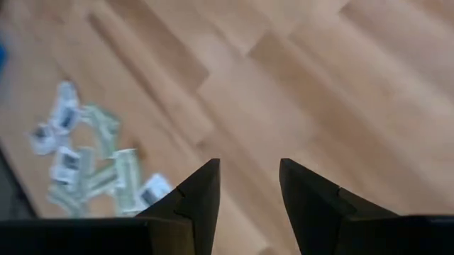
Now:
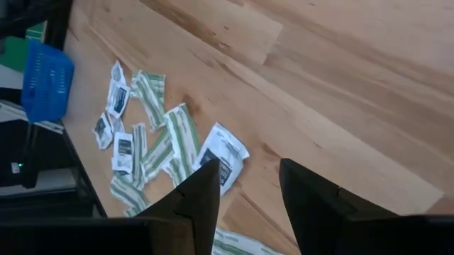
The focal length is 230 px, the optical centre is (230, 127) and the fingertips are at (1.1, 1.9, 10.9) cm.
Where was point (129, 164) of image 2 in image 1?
[72, 177]
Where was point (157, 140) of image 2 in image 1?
[105, 167]
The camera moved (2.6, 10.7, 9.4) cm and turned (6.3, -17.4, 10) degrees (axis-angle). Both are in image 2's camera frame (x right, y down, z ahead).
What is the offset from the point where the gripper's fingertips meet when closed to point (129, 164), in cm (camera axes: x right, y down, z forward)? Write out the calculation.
In image 1: (72, 177)
Lens distortion: small
Without the rotation = (72, 177) rotated by (-6.3, 17.4, -10) degrees = (167, 214)
Shift in y = 214 - 164 = 50 px
Pixels from centre = 214 - 127 = 87 px
Depth = (focal length * move down - pixels from centre * move ahead) / shift = (230 * 10.7 - 87 * 9.4) / 50 = (2461 - 817.8) / 50 = 1643.2 / 50 = 32.9 cm
Right of the camera = (x - centre x) * depth / focal length = (129 - 230) * 32.9 / 230 = -14.4 cm
Down from the camera = (y - centre y) * depth / focal length = (164 - 127) * 32.9 / 230 = 5.3 cm
From the fingertips = (right, down, depth) - fingertips = (-14.4, 5.3, 32.9) - (1.1, 1.9, 10.9) = (-15.5, 3.4, 22.0) cm
Between the fingers? no
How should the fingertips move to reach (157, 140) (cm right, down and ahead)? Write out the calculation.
In image 1: (105, 167)
Lens distortion: small
Without the rotation = (105, 167) rotated by (-6.3, 17.4, -10) degrees = (192, 202)
Shift in y = 202 - 140 = 62 px
Pixels from centre = 202 - 127 = 75 px
Depth = (focal length * move down - pixels from centre * move ahead) / shift = (230 * 10.7 - 75 * 9.4) / 62 = (2461 - 705) / 62 = 1756 / 62 = 28.3 cm
Right of the camera = (x - centre x) * depth / focal length = (157 - 230) * 28.3 / 230 = -9.0 cm
Down from the camera = (y - centre y) * depth / focal length = (140 - 127) * 28.3 / 230 = 1.6 cm
From the fingertips = (right, down, depth) - fingertips = (-9.0, 1.6, 28.3) - (1.1, 1.9, 10.9) = (-10.1, -0.3, 17.4) cm
Between the fingers? no
